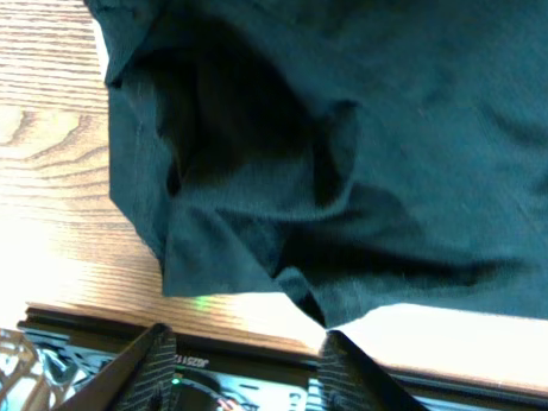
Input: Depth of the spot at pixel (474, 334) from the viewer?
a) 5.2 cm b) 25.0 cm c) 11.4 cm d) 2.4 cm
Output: b)
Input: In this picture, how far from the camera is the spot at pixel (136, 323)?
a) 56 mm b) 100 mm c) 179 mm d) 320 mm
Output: d)
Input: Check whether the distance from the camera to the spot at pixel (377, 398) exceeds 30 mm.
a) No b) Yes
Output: b)
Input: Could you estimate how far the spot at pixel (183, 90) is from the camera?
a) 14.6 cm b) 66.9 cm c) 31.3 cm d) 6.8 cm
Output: a)
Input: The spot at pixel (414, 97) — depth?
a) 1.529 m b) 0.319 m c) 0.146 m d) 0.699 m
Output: c)
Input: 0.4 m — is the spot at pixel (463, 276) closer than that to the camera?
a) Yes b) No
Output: a)
